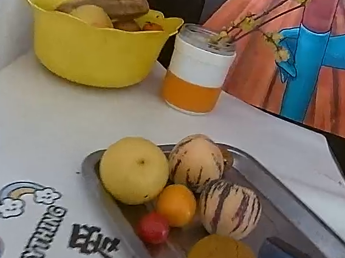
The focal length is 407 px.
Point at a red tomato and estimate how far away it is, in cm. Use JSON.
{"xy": [153, 228], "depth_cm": 30.8}
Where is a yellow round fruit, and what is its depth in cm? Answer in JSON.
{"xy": [133, 171], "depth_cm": 31.9}
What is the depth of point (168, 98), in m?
0.555
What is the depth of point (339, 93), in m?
0.863
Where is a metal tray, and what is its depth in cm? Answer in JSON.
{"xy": [290, 195], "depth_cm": 39.8}
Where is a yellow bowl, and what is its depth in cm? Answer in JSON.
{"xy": [95, 53], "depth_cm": 48.3}
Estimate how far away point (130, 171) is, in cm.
32.0
